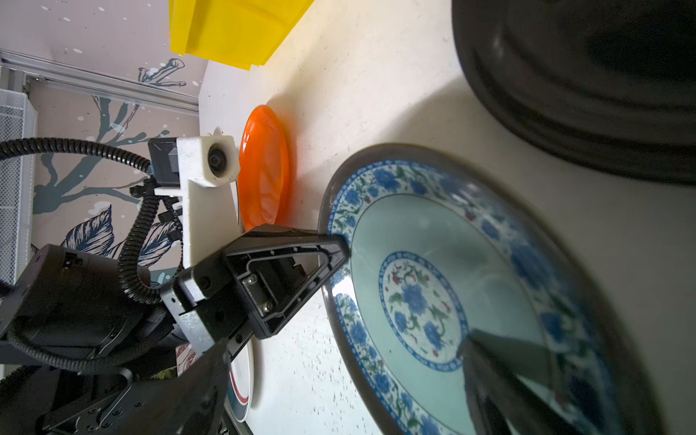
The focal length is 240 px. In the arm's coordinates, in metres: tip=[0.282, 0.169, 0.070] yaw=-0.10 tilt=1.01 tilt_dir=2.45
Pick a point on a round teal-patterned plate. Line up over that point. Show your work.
Round teal-patterned plate: pixel (451, 301)
Going straight down, the gripper lands at: (419, 325)
Gap right in the image ≈ 0.019 m
Gap up in the image ≈ 0.016 m
Image right, in the arm's axes = (cos(yaw), sin(yaw)) = (cos(-0.10), sin(-0.10)) = (0.995, -0.100)
Image up, in the arm's axes = (-sin(yaw), cos(yaw)) = (0.100, 0.995)
Move = gap right × image right + gap up × image up = 0.019 × (0.995, -0.100) + 0.016 × (0.100, 0.995) = (0.021, 0.014) m
Target = tip + move = (0.282, 0.169) + (0.021, 0.014) = (0.303, 0.183) m
Length of the move = √(0.021² + 0.014²) = 0.025 m
Lined up before the move (within 0.02 m)? 0.025 ≥ 0.02, so no
